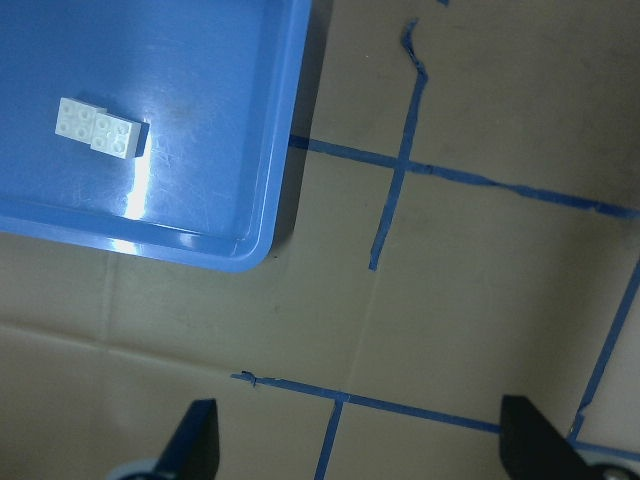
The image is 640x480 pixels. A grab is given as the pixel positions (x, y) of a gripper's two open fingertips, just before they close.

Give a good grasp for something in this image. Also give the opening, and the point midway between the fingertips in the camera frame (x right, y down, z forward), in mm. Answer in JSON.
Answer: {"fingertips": [[95, 158], [109, 96]], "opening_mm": 57, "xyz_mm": [-195, -100, 413]}

